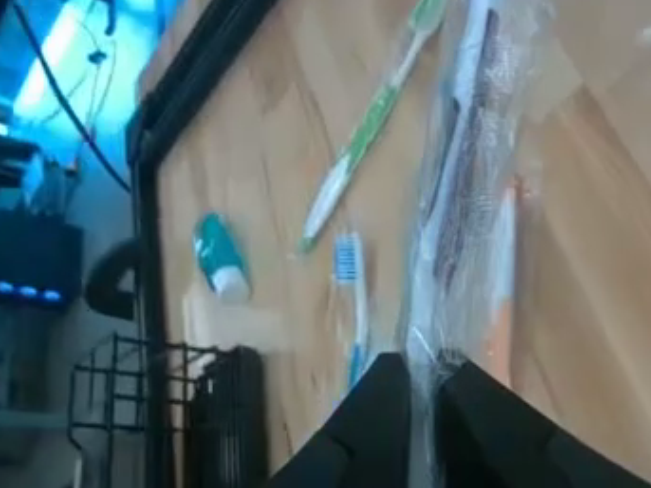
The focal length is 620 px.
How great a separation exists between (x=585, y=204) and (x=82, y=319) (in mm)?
3452

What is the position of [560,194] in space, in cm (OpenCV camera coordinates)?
(10.4, -2.2, 26.6)

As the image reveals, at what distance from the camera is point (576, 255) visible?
9.96 inches

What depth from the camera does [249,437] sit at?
394 millimetres

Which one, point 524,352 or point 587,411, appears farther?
point 524,352

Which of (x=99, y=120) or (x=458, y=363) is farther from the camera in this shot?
(x=99, y=120)

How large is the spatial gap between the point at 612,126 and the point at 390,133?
0.476 ft

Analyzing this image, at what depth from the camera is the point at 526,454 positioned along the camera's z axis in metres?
0.066

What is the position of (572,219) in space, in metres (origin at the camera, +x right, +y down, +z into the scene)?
(0.107, -0.011, 0.259)

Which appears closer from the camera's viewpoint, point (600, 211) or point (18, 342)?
point (600, 211)

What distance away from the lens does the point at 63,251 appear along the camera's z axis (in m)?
3.598

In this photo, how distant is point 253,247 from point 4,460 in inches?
149.53

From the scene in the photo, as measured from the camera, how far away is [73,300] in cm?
354.0

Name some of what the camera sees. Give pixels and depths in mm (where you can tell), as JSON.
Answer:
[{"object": "wrapped toothbrush", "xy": [424, 371], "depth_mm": 94}, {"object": "clear-wrapped toothbrush", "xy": [467, 162]}]

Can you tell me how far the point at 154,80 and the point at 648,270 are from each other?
62.0 cm

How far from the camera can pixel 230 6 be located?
1.905 feet

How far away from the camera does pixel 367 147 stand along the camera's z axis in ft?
1.256

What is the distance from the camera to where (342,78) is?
1.401ft
